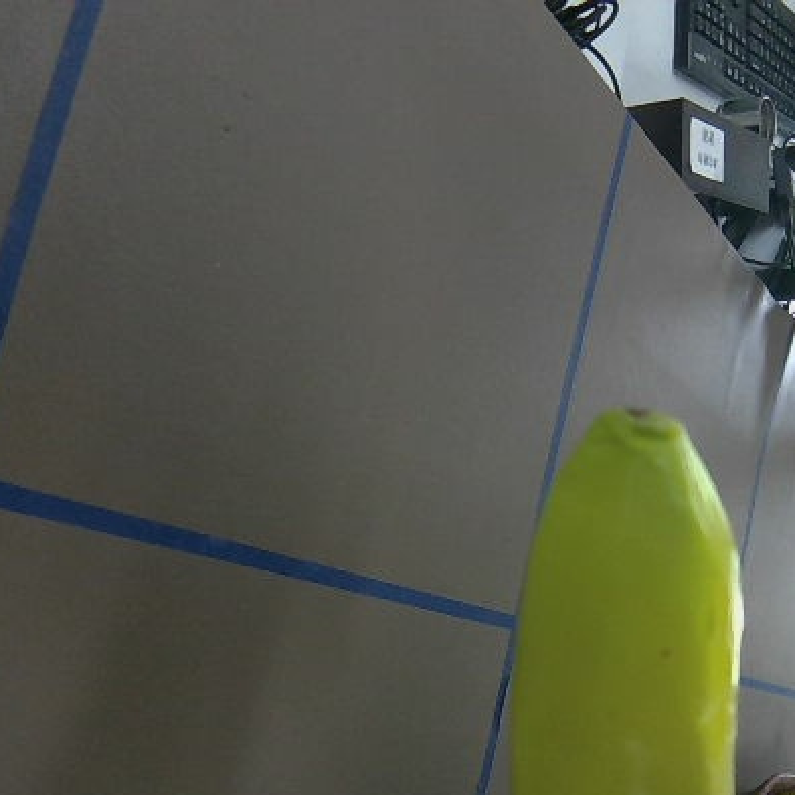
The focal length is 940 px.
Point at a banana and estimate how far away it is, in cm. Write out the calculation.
Position in the image: (624, 702)
Opposite edges: (513, 688), (738, 696)
Apparent span = sqrt((738 - 513)^2 + (696 - 688)^2) = 225 px
True span ≈ 2.9 cm
Depth = focal length * true span / apparent span = 940 * 2.9 / 225 = 12.1 cm
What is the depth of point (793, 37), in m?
1.217
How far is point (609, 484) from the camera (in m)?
0.119
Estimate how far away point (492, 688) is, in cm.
63.9
